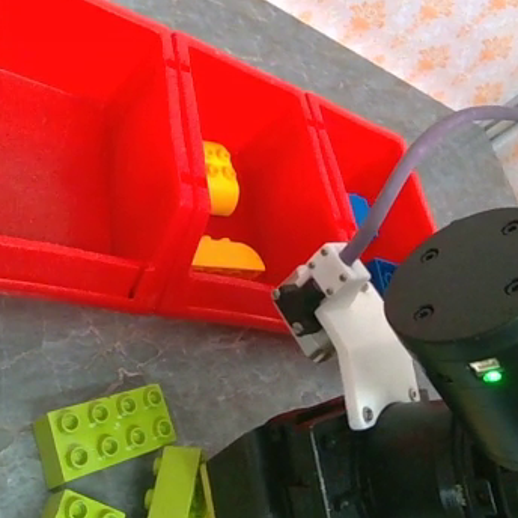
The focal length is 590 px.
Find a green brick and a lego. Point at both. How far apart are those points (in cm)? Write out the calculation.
Green brick: pixel (91, 437), depth: about 27.9 cm
Lego: pixel (173, 502), depth: about 28.2 cm
Gap across the image: about 5.1 cm
Depth gap = 28.2 - 27.9 = 0.3 cm
Distance = sqrt(gap across the image^2 + depth gap^2) = sqrt(5.1^2 + 0.3^2) = 5.1 cm
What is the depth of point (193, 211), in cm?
31.4
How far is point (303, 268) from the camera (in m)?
0.268
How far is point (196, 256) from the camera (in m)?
0.359
